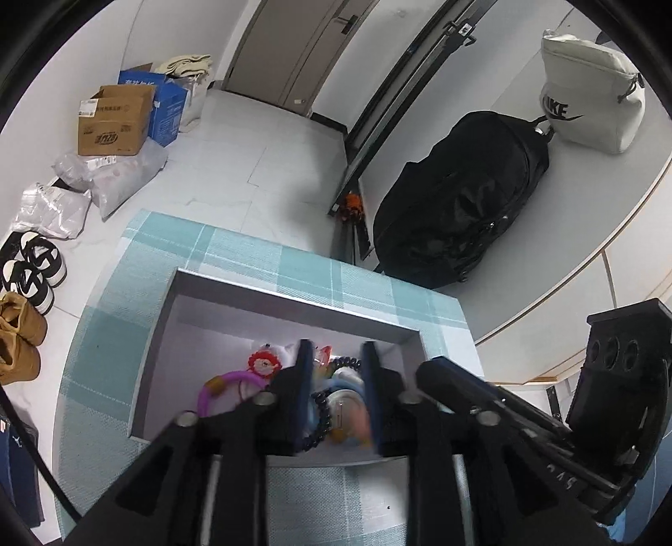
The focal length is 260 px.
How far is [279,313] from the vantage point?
165 millimetres

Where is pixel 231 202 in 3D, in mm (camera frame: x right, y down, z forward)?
(-391, -318, 886)

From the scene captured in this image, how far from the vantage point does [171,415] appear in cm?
12.5

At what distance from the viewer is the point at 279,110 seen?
1775 mm

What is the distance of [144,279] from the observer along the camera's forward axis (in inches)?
6.54

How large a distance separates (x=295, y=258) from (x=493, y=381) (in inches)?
34.41

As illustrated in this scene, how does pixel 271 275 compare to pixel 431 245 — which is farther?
pixel 431 245

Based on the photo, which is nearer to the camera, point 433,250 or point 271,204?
point 433,250

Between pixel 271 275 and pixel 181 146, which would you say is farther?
pixel 181 146

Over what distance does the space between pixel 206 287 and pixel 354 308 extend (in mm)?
160

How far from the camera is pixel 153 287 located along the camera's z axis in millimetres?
168

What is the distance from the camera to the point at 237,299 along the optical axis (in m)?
0.151

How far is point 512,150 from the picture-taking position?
0.318m

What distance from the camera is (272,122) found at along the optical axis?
60.19 inches

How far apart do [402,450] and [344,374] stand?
0.129 meters

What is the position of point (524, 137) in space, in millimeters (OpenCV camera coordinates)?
(342, -268, 314)

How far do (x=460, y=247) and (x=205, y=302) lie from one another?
17.40 inches

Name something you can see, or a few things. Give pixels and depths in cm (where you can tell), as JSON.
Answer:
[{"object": "dark bead bracelet", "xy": [317, 420]}, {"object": "grey cardboard box", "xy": [290, 305], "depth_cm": 15.9}]
